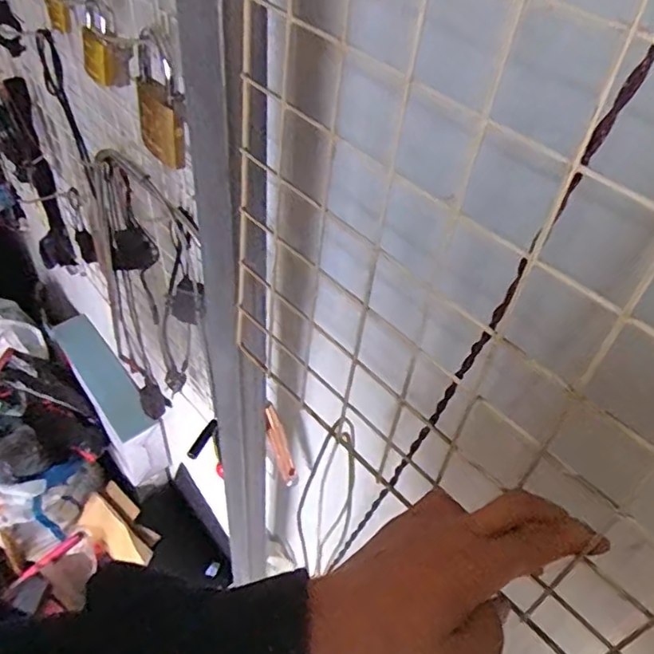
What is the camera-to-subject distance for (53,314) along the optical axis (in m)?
1.605

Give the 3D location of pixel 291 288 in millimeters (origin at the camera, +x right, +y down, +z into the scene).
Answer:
(-30, -33, 491)

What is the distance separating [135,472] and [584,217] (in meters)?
1.206

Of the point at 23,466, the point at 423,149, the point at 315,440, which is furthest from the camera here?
the point at 23,466

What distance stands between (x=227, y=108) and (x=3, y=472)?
1.084 m

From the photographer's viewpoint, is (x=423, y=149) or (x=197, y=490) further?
(x=197, y=490)

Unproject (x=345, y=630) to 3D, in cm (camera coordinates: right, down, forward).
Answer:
(0.9, 15.0, 28.6)

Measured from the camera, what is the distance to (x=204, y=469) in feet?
4.343

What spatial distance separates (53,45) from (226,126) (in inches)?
15.43

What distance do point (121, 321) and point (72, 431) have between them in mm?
508

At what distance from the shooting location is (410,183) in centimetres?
40.2

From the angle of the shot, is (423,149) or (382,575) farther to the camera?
(423,149)

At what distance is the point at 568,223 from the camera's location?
309 millimetres

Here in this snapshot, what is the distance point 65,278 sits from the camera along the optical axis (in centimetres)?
151.9

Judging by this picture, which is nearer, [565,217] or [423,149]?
[565,217]

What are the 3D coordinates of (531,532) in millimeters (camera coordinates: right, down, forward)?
(108, 109, 307)

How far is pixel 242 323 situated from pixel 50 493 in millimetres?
964

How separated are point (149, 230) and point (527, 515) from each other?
54.0 centimetres

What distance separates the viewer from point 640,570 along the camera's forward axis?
15.43 inches

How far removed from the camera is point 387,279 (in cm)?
47.8

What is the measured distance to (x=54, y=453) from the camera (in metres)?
1.266

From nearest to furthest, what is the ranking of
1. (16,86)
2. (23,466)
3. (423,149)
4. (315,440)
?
(423,149), (315,440), (16,86), (23,466)

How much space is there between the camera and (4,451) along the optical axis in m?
1.266
